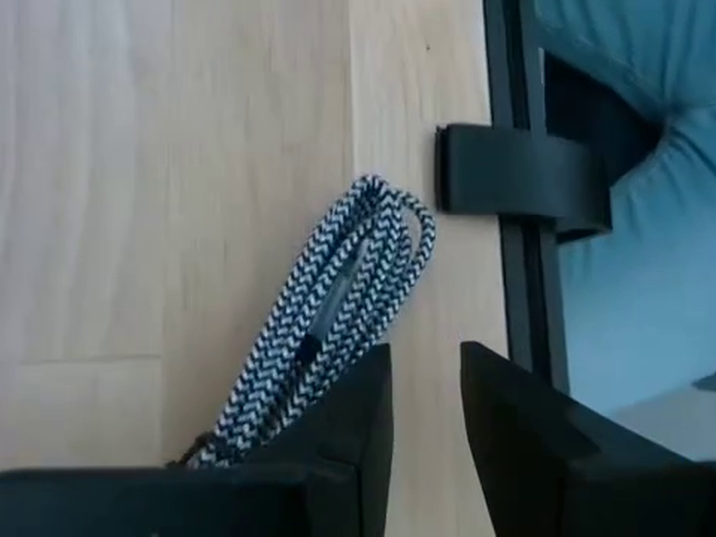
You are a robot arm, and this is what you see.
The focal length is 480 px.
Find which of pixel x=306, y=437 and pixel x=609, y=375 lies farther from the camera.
pixel x=609, y=375
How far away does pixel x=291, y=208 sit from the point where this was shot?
12.6 cm
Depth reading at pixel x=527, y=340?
14.0 cm
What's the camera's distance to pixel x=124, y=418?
10.9 cm
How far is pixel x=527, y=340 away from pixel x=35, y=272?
12.7 cm
